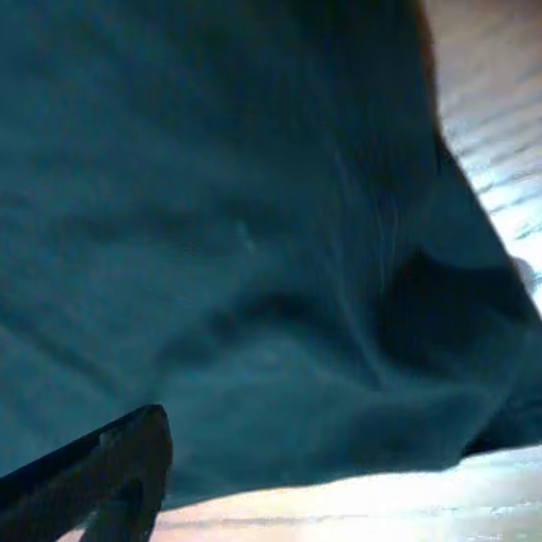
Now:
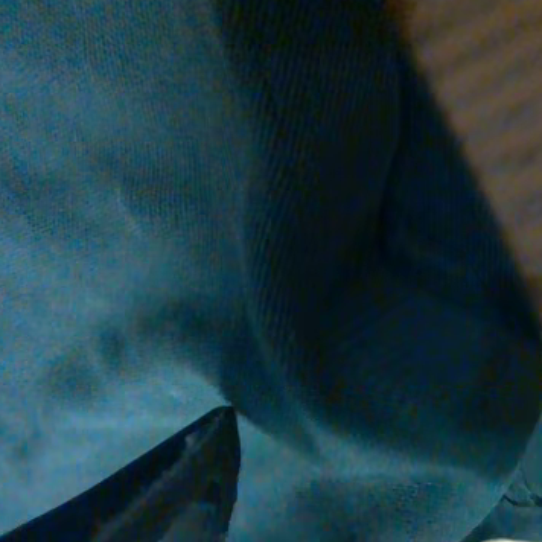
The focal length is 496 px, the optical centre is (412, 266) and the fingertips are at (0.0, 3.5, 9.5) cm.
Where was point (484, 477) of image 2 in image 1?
[490, 392]
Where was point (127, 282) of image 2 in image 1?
[237, 283]
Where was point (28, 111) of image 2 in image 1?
[175, 174]
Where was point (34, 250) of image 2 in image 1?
[166, 260]
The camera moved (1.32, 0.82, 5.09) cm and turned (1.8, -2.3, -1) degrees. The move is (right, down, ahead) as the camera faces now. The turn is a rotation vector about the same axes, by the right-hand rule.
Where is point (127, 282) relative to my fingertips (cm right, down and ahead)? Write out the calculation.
In image 1: (237, 283)
Lens distortion: small
With the camera's turn undone = (237, 283) rotated by (-1.8, 2.3, 1) degrees = (258, 295)
Parallax in x = 258 - 127 = 131 px
Pixels from centre = 258 - 412 = -154 px
Depth = (focal length × move right - pixels from centre × move ahead) / parallax = (496 × 1.32 - (-154) × 5.09) / 131 = (654.72 - (-783.86)) / 131 = 1438.58 / 131 = 11.0 cm
Right of the camera = (x - centre x) × depth / focal length = (127 - 412) × 11.0 / 496 = -6.3 cm
Down from the camera = (y - centre y) × depth / focal length = (282 - 266) × 11.0 / 496 = 0.4 cm
Offset = (right, down, depth) - fingertips = (-6.3, 0.4, 11.0) - (0.0, 3.5, 9.5) = (-6.3, -3.1, 1.5) cm
Between the fingers? no
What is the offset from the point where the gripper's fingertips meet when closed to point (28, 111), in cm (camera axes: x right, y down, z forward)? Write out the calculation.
In image 1: (175, 174)
Lens distortion: small
With the camera's turn undone = (175, 174) rotated by (-1.8, 2.3, 1) degrees = (202, 188)
Parallax in x = 202 - 28 = 174 px
Pixels from centre = 202 - 412 = -210 px
Depth = (focal length × move right - pixels from centre × move ahead) / parallax = (496 × 1.32 - (-210) × 5.09) / 174 = (654.72 - (-1068.9)) / 174 = 1723.62 / 174 = 9.9 cm
Right of the camera = (x - centre x) × depth / focal length = (28 - 412) × 9.9 / 496 = -7.7 cm
Down from the camera = (y - centre y) × depth / focal length = (111 - 266) × 9.9 / 496 = -3.1 cm
Offset = (right, down, depth) - fingertips = (-7.7, -3.1, 9.9) - (0.0, 3.5, 9.5) = (-7.7, -6.6, 0.4) cm
Between the fingers? no
